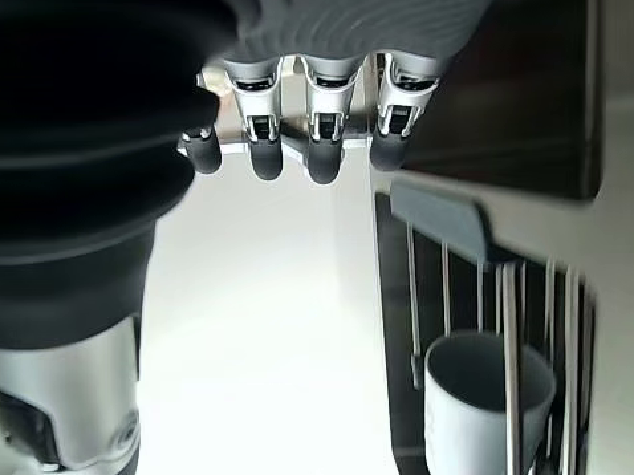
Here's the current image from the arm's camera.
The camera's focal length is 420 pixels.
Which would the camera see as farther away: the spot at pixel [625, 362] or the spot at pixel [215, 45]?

the spot at pixel [625, 362]

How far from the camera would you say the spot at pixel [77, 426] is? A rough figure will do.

2 inches

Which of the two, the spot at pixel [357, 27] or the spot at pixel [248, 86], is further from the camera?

the spot at pixel [248, 86]

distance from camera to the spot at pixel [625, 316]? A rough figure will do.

5 inches

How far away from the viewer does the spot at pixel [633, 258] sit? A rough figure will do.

4 inches

